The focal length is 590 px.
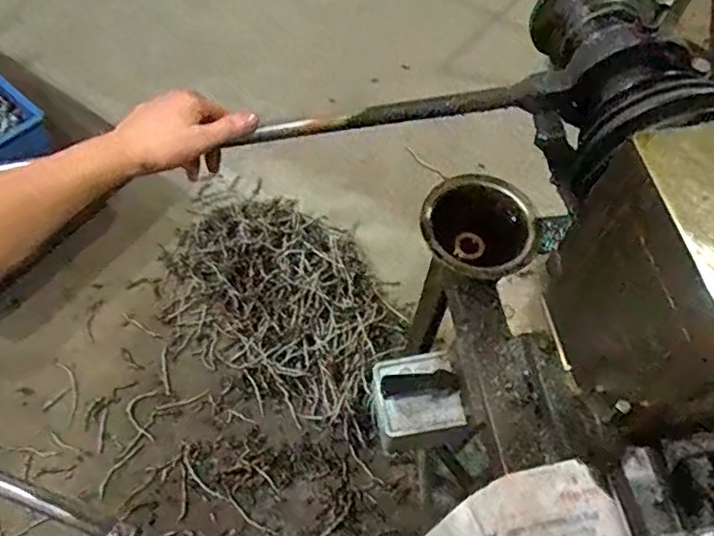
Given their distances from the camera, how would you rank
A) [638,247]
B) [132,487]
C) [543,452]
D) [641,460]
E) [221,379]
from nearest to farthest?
[638,247], [641,460], [543,452], [132,487], [221,379]

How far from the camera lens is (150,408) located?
4.278 ft

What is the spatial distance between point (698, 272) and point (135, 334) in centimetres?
125.4

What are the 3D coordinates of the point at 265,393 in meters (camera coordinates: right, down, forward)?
(-0.205, 0.281, 1.318)

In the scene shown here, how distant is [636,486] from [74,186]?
0.500 m

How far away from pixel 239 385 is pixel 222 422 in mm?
88

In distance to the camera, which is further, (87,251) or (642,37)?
(87,251)

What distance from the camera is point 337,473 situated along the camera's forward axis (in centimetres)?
125.5

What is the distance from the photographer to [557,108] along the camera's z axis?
54.1 centimetres

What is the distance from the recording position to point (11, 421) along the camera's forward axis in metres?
1.279

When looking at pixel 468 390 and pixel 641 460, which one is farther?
pixel 468 390

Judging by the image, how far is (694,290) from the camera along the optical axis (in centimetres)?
36.5

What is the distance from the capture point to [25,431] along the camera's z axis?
1.275 m

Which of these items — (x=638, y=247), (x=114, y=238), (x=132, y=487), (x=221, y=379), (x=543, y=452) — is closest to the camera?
(x=638, y=247)

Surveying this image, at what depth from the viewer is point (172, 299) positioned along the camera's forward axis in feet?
4.671

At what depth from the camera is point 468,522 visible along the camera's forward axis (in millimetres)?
674

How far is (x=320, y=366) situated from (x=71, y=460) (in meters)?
0.562

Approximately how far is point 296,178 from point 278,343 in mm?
513

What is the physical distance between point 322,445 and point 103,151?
970 millimetres

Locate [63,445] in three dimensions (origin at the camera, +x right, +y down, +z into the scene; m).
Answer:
(-0.629, 0.382, 1.264)

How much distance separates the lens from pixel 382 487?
4.125ft

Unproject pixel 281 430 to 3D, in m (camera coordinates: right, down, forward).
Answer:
(-0.168, 0.359, 1.304)

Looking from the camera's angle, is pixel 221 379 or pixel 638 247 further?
pixel 221 379
